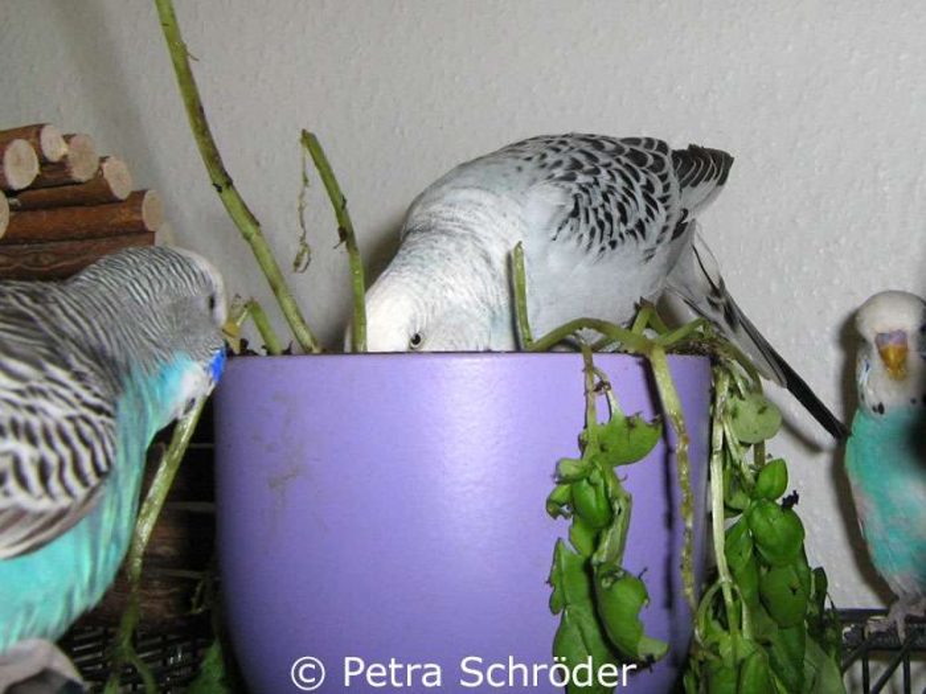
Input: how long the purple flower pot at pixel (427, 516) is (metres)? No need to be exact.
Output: I make the purple flower pot at pixel (427, 516) about 0.12 m.
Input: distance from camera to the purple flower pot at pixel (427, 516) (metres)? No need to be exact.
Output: Its depth is about 0.37 m.
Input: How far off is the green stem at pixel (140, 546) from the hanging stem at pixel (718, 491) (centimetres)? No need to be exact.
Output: It comes to 16 cm.
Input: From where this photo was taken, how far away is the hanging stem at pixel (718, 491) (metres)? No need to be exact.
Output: It's 0.39 m away.
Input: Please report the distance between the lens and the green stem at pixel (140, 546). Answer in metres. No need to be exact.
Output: Looks like 0.41 m.
